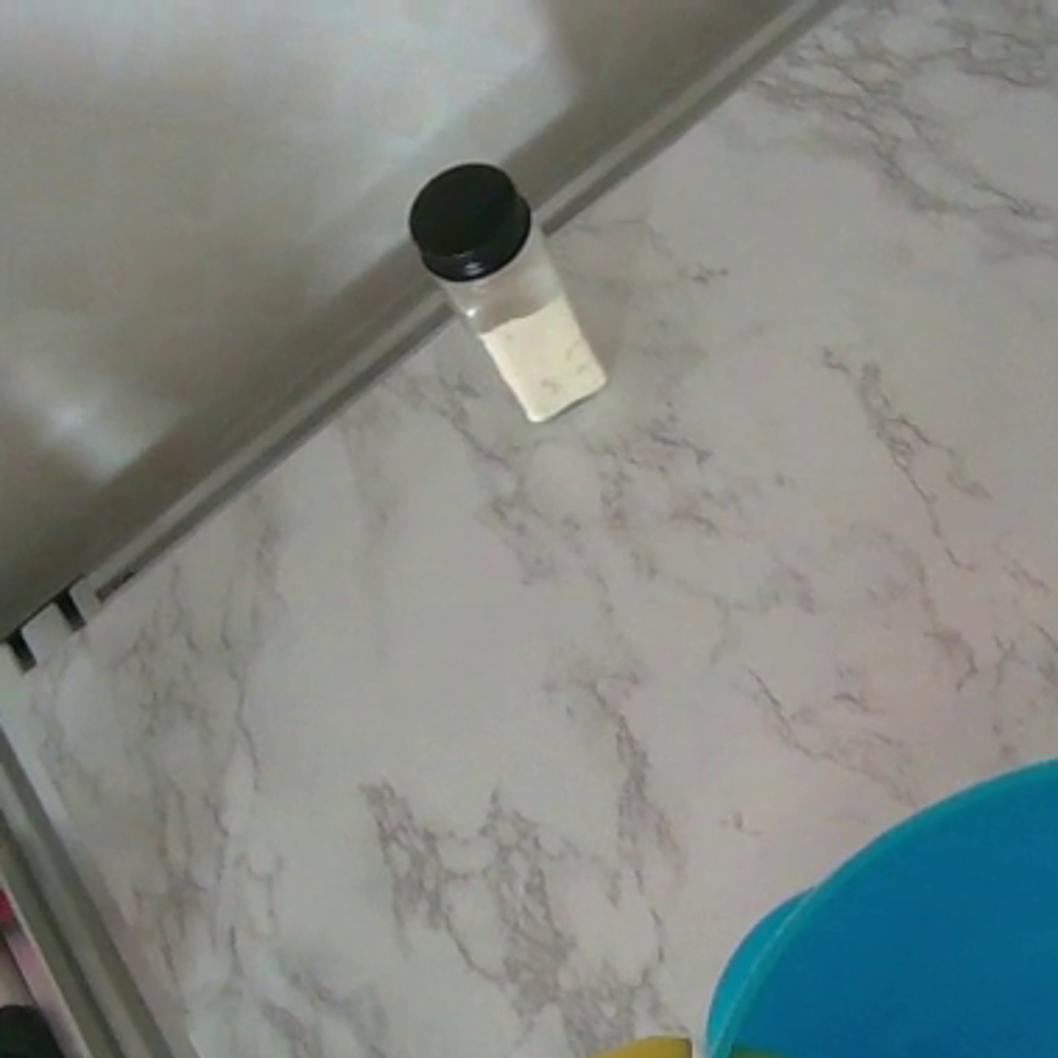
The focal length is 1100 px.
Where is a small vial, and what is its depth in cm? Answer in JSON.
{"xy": [478, 238], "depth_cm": 39.1}
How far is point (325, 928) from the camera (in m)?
0.428
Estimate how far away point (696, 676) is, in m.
0.429
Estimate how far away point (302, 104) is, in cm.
47.8
